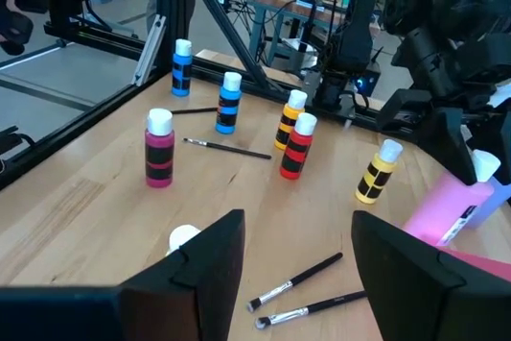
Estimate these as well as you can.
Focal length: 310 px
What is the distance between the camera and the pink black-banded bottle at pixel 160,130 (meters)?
Somewhere near 0.355 m.
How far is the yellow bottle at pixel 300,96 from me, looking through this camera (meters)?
Around 0.485 m.
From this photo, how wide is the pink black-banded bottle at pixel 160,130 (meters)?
Approximately 0.031 m.
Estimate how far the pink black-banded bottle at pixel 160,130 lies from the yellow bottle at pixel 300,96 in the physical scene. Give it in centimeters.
roughly 22.6 cm
